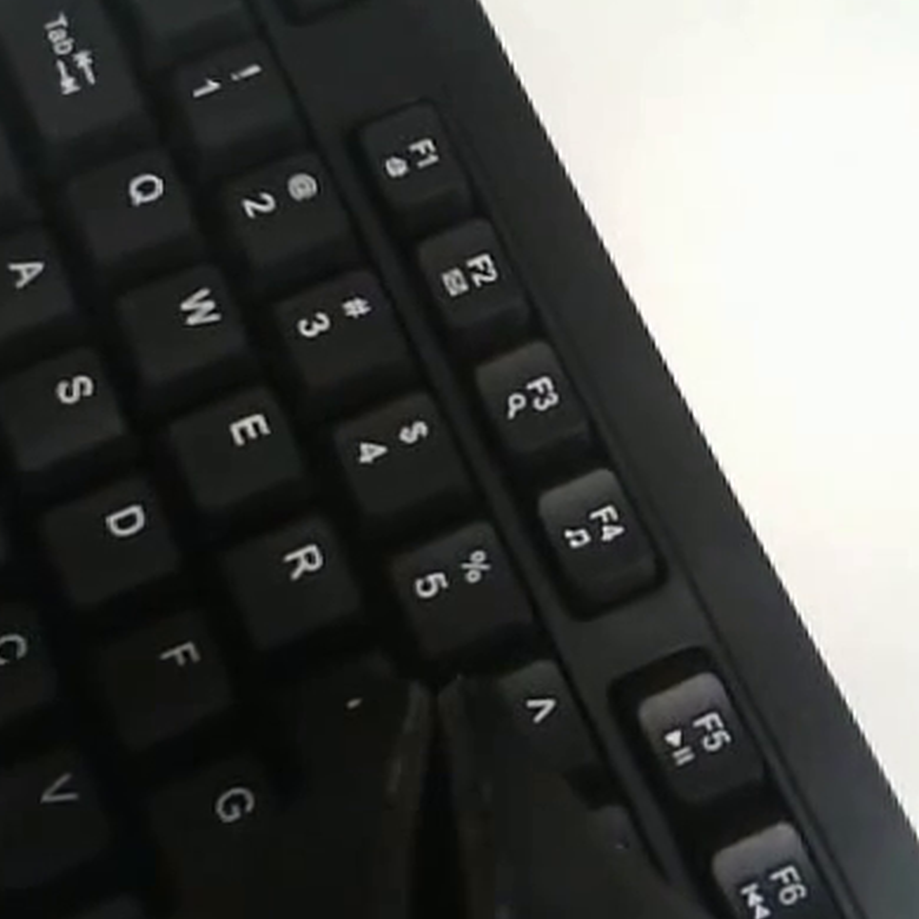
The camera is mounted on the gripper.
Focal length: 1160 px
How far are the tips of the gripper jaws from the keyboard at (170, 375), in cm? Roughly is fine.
~7 cm.
